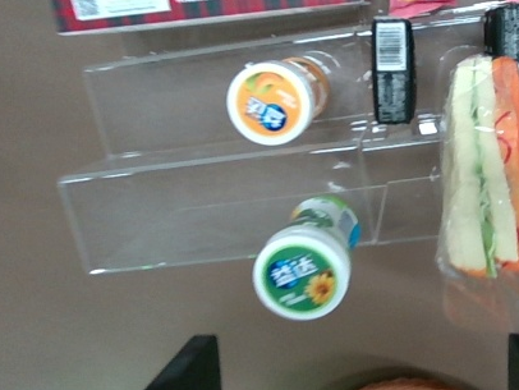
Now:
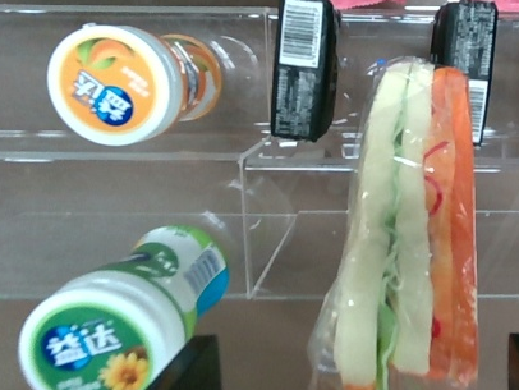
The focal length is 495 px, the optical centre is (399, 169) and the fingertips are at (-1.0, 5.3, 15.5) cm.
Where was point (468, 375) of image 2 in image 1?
out of view
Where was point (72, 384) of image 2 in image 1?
[288, 297]
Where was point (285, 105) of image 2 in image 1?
[385, 100]
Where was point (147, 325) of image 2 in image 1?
[331, 254]
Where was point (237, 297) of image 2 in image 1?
[365, 244]
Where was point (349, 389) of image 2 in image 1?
[471, 273]
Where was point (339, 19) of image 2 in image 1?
[412, 29]
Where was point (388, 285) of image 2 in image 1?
[485, 209]
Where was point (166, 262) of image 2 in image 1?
[326, 218]
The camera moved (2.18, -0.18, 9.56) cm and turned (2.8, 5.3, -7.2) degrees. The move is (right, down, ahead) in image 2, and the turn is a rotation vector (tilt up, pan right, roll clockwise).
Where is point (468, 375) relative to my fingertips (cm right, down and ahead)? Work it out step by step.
Match in image 1: out of view, so can't triangulate
Depth ≈ 17.1 cm
Right of the camera = (x − centre x) × depth ÷ focal length = (468 − 399) × 17.1 ÷ 495 = 2.4 cm
Down from the camera = (y − centre y) × depth ÷ focal length = (375 − 169) × 17.1 ÷ 495 = 7.1 cm
From the fingertips = (right, down, depth) − fingertips = (2.4, 7.1, 17.1) − (-1.0, 5.3, 15.5) = (3.4, 1.8, 1.6) cm
Is that point where the fingertips would close? no
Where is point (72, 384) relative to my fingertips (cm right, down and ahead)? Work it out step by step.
Match in image 1: (288, 297)
Lens distortion: small
With the camera's turn undone = (288, 297) rotated by (-2.8, -5.3, 7.2) degrees = (219, 308)
Disparity in x = 219 − 72 = 147 px
Pixels from centre = 219 − 399 = -180 px
Depth = (focal length × move right − pixels from centre × move ahead) ÷ disparity = (495 × 2.18 − (-180) × 9.56) ÷ 147 = (1079.1 − (-1720.8)) ÷ 147 = 2799.9 ÷ 147 = 19.0 cm
Right of the camera ≈ -12.7 cm
Down from the camera ≈ 8.4 cm
From the fingertips = (right, down, depth) − fingertips = (-12.7, 8.4, 19.0) − (-1.0, 5.3, 15.5) = (-11.7, 3.1, 3.5) cm
Is that point where the fingertips would close? no
